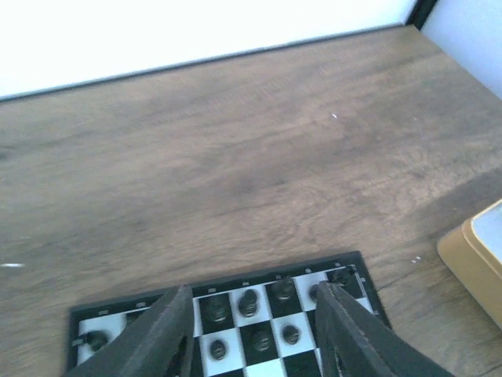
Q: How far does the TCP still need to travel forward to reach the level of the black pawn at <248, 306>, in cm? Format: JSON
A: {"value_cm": 13.6}
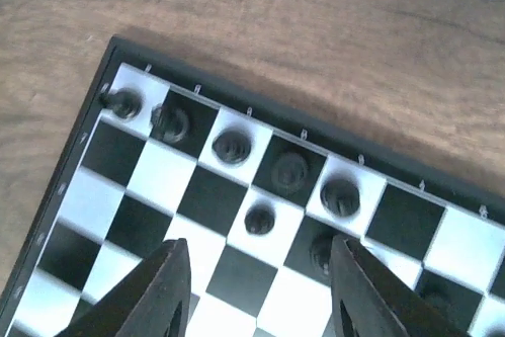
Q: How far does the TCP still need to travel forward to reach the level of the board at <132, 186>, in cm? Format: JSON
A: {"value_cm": 11.2}
